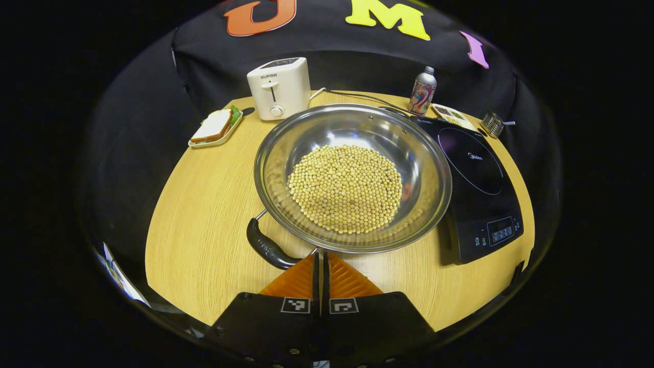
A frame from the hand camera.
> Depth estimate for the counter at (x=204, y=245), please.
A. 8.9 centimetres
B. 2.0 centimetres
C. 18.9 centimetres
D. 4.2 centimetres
C
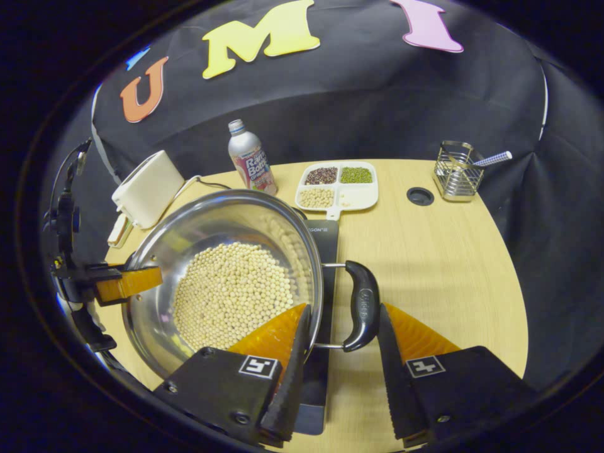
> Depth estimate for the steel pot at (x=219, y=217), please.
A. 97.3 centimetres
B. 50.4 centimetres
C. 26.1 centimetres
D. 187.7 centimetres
C
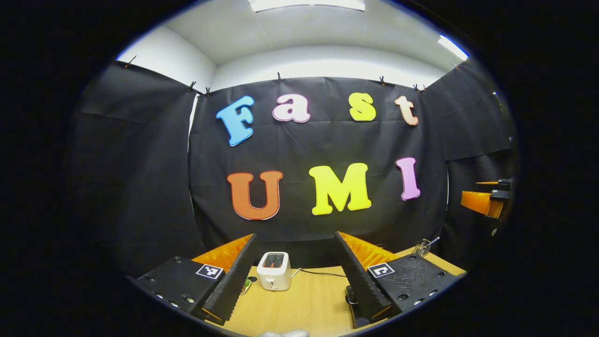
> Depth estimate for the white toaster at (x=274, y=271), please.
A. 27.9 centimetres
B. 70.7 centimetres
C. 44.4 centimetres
C
